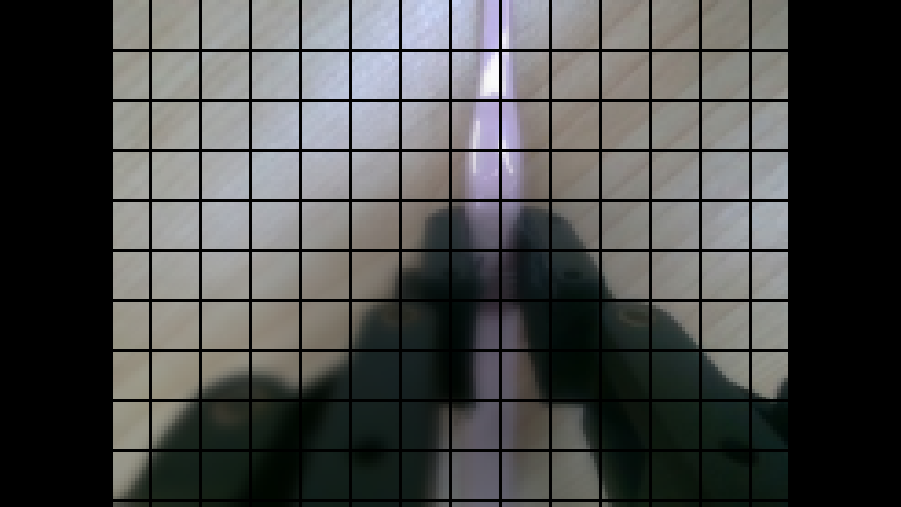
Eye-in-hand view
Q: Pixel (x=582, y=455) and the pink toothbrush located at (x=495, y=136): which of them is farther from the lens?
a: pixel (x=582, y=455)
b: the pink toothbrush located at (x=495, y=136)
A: a
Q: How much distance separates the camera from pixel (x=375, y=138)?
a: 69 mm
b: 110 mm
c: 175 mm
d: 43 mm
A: b
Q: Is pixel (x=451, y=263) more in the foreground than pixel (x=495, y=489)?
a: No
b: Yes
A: b
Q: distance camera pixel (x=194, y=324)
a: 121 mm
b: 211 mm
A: a
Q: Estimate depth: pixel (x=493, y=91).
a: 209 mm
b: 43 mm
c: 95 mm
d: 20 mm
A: c
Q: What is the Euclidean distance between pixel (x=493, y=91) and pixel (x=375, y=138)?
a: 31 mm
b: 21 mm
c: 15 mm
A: a
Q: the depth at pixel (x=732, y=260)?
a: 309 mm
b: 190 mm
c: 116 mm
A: c
